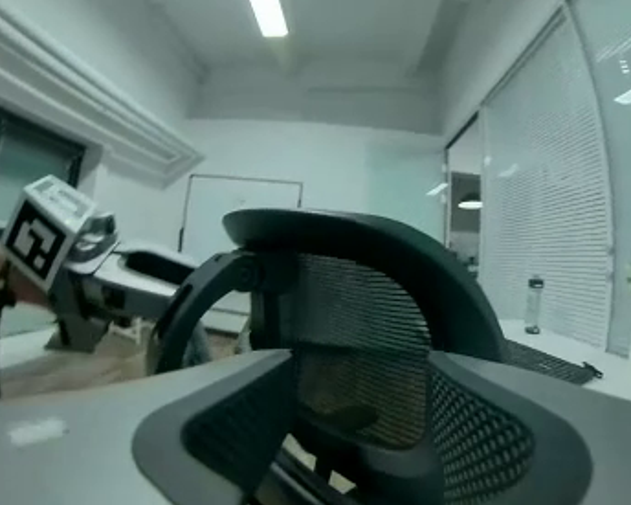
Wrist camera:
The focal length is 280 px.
Which is closest to the camera between the chair at (338, 294) and pixel (246, 74)?

the chair at (338, 294)

the depth at pixel (514, 101)?

1.27 m

For this image, determine the depth of pixel (393, 81).

2.78 m

Quick sanity check: pixel (419, 144) more than 1 m out from the camera? True or false?

true

please estimate depth for pixel (459, 81)

2.11 m

